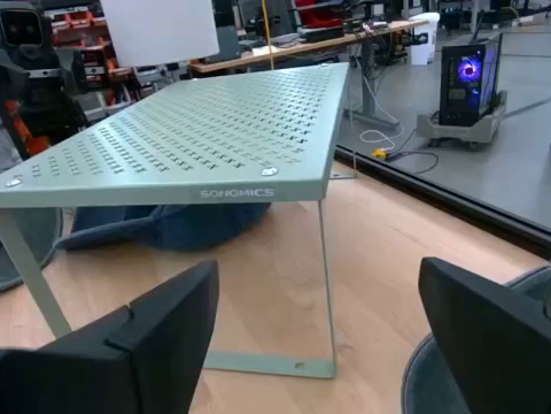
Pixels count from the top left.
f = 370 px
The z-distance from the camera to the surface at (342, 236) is 0.40 m.
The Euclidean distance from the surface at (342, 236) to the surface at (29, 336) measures 0.31 m.
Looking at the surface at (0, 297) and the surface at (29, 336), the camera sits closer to the surface at (29, 336).
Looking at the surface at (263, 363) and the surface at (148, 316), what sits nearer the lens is the surface at (148, 316).
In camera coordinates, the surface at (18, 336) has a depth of 0.34 m.
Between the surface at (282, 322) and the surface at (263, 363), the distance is 0.04 m.
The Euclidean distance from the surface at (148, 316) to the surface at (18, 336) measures 0.35 m.
